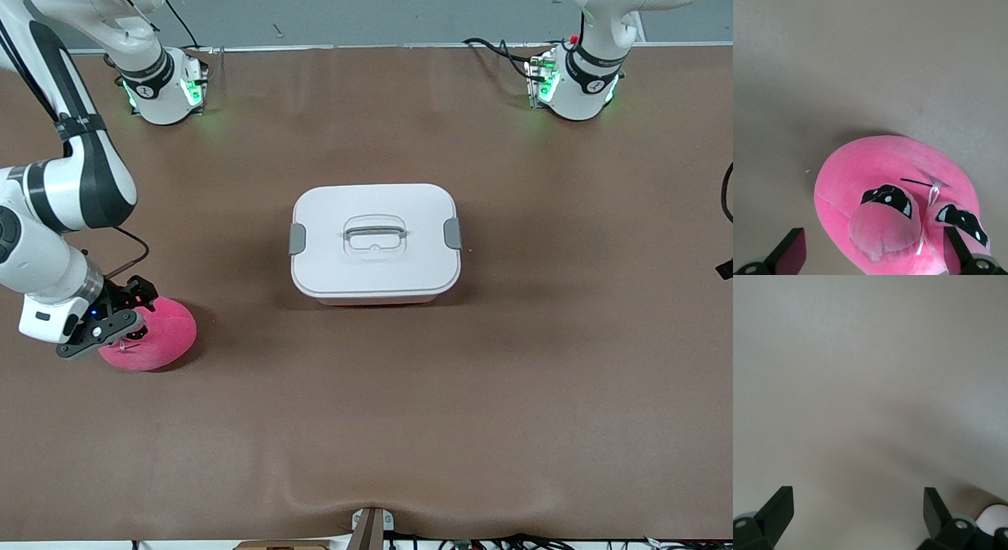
wrist cam: the toy @ (888, 212) above or below the jaws' center line, how far
(in cm) Use signs: + is down.
-1.6
Depth to the toy @ (888, 212), please. (in cm)
15.8
How far does the toy @ (888, 212) sit to either side of the jaws? (in cm) Count right as positive.
1.0
